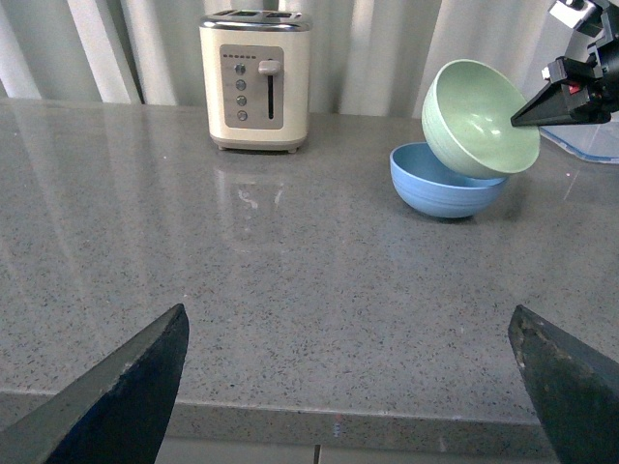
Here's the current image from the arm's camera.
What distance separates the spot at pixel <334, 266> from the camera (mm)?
360 mm
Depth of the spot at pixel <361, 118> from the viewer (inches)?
31.5 in
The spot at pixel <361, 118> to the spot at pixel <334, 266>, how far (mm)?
526 mm
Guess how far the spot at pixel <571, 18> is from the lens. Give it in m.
0.379 m
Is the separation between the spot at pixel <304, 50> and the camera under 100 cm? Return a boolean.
true
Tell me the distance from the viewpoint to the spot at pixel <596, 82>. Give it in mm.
376 mm
